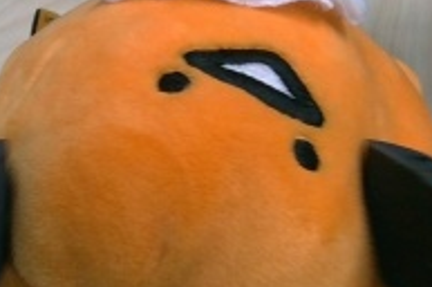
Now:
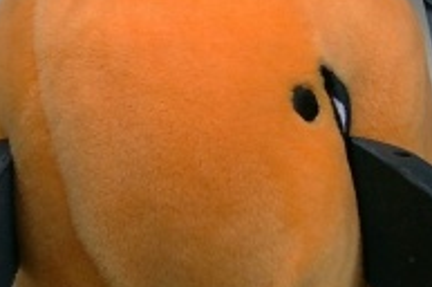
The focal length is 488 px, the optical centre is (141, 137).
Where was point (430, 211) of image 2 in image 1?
on the gripper
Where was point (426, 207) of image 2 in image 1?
on the gripper
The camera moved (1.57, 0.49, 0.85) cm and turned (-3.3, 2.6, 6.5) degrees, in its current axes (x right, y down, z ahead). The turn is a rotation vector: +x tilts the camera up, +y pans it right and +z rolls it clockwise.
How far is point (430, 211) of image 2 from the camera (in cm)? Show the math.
Match in image 1: it moves with the camera, so can't triangulate
Depth ~ 6.9 cm
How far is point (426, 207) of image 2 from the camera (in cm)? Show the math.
Match in image 1: it moves with the camera, so can't triangulate
Depth ~ 7.0 cm
